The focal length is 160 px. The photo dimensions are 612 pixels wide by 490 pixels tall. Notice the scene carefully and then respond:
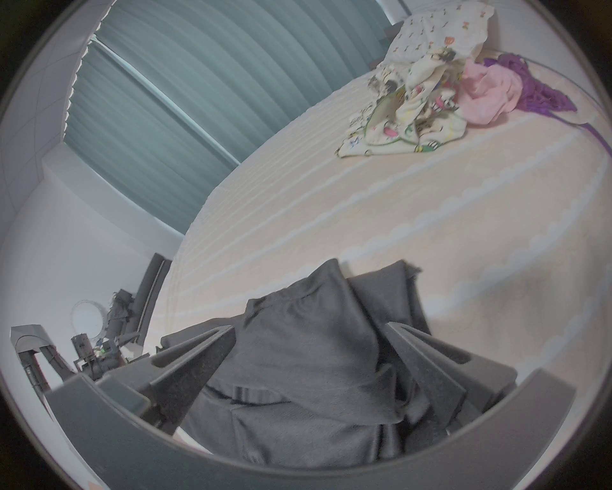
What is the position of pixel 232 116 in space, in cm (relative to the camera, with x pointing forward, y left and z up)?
(109.5, 60.8, 107.5)

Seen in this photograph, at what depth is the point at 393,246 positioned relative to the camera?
15.0 cm

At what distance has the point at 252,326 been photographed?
20.2cm

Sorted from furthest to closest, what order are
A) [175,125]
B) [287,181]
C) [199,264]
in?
1. [175,125]
2. [199,264]
3. [287,181]

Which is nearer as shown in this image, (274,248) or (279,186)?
(274,248)

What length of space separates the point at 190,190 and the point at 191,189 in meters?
0.031

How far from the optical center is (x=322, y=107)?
0.673 meters

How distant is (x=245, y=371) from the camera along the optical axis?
170mm

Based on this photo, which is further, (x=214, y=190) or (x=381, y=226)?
(x=214, y=190)

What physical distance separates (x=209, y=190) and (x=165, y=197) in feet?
2.210

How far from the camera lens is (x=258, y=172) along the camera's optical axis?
62.1cm

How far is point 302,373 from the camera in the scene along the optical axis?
0.444 feet

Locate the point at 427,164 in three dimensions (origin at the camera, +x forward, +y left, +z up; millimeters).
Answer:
(168, -156, 103)

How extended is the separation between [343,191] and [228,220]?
1.379ft

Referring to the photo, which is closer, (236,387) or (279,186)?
(236,387)

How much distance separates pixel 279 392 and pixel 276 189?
39.4cm

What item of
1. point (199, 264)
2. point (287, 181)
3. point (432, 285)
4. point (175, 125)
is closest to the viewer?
point (432, 285)

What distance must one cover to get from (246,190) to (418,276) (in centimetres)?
59.2

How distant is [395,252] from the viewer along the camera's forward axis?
146mm

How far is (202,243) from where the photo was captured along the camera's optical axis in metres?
0.604

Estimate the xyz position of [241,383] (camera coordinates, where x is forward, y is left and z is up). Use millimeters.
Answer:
(162, 80, -174)

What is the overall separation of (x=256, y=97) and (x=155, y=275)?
2.287 meters

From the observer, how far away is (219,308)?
28.0cm
